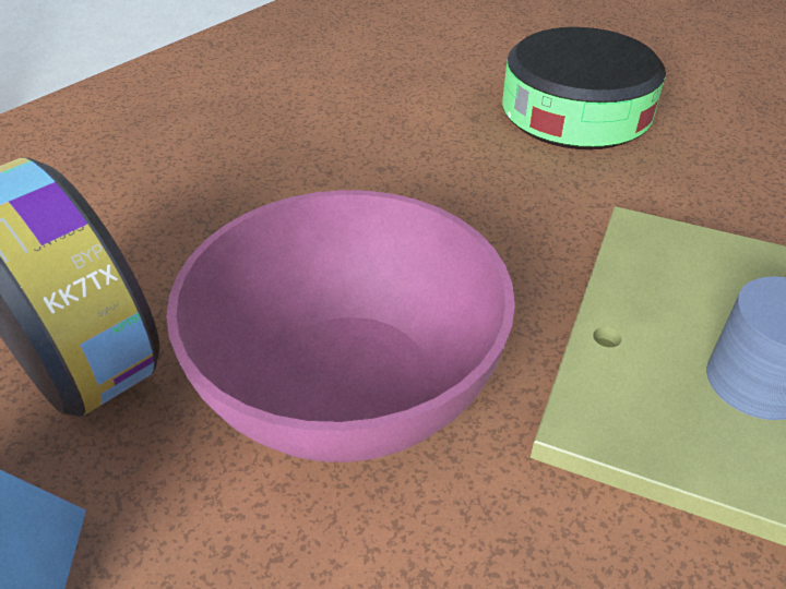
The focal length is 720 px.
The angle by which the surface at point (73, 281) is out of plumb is 35°.
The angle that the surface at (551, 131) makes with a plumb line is 0°.
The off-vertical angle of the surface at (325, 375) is 90°.
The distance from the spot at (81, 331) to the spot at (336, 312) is 4.0 inches.
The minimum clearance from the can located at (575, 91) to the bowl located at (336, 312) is 5.4 inches.
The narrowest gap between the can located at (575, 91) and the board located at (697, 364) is 2.3 inches.
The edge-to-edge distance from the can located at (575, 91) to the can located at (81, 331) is 9.2 inches.
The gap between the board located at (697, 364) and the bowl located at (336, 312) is 1.0 inches.
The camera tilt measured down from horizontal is 43°.
